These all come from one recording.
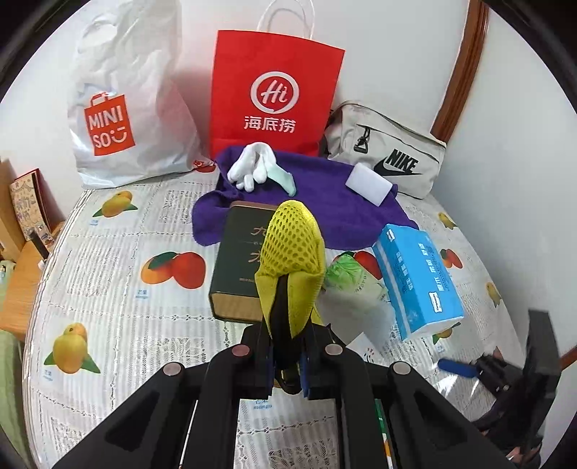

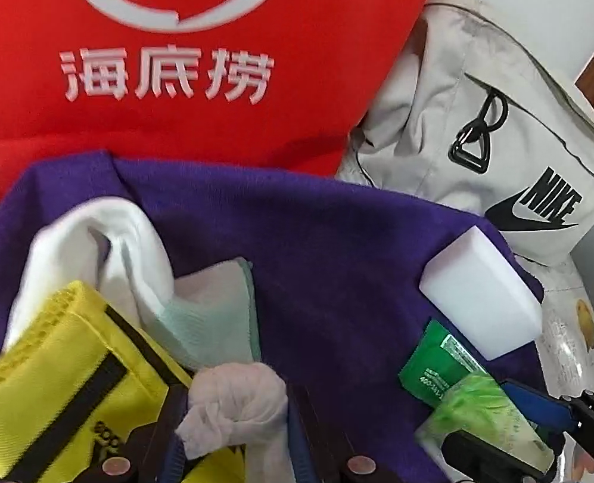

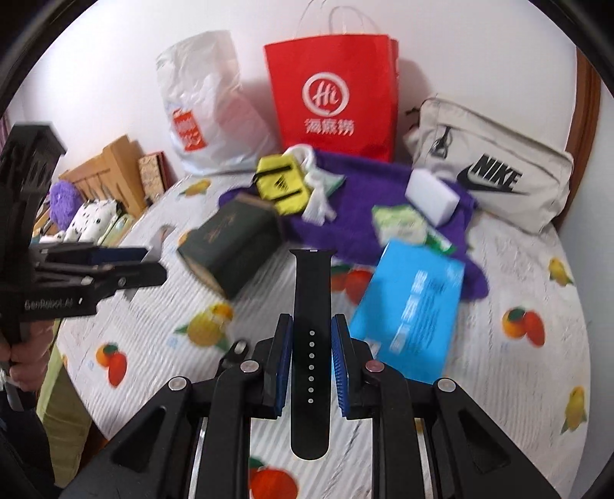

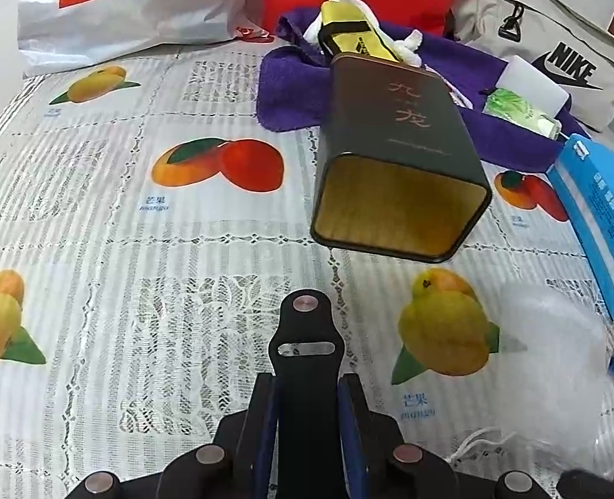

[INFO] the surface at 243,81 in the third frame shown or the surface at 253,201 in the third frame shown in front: surface at 253,201 in the third frame shown
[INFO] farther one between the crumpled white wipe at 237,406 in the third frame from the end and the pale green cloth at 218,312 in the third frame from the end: pale green cloth
